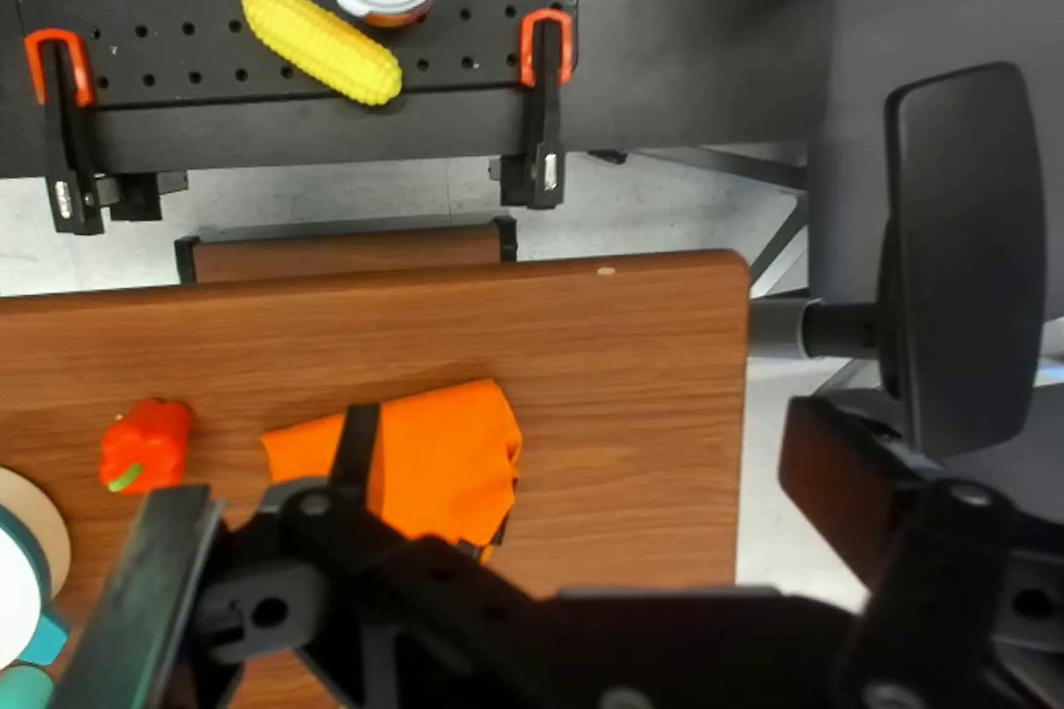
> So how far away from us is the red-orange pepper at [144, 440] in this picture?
The camera is 40.7 cm from the red-orange pepper at [144, 440].
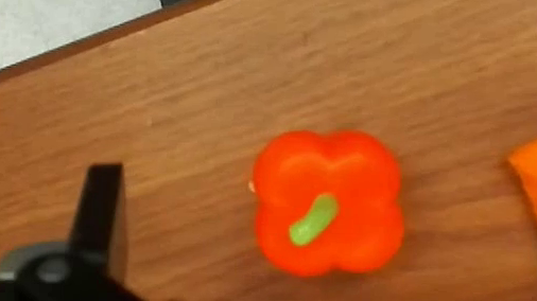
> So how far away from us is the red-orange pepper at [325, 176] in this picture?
The camera is 23.2 cm from the red-orange pepper at [325, 176].
